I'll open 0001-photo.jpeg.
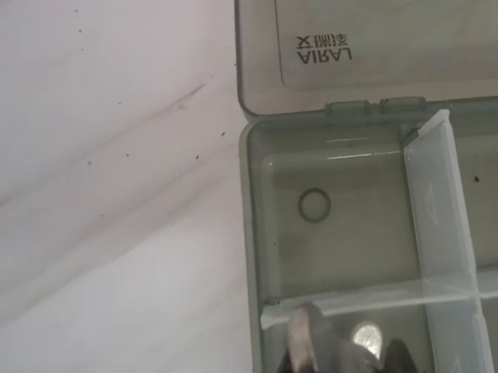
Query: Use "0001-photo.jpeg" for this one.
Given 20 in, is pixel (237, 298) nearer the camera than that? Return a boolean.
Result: True
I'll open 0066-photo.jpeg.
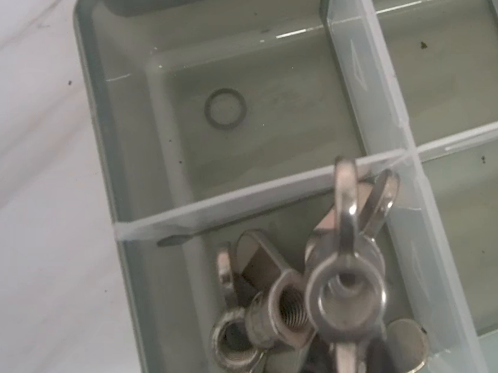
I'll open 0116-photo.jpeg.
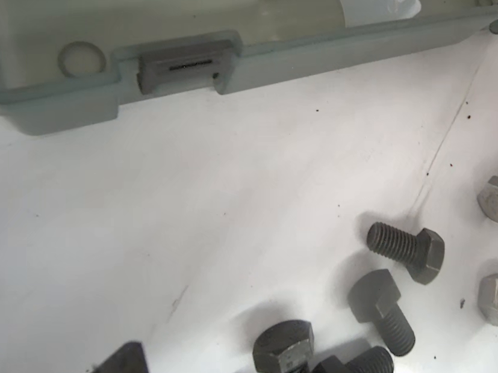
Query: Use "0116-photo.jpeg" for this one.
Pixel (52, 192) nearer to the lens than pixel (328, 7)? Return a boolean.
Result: True
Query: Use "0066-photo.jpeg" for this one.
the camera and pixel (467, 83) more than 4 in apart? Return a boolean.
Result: True
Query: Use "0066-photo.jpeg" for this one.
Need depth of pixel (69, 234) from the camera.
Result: About 6.5 in
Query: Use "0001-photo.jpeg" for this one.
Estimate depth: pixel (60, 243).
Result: About 8.0 in
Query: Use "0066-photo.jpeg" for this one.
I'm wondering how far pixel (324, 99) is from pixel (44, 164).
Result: About 4.1 in
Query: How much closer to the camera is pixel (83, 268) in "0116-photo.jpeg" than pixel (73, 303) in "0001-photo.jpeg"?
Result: 1.4 in
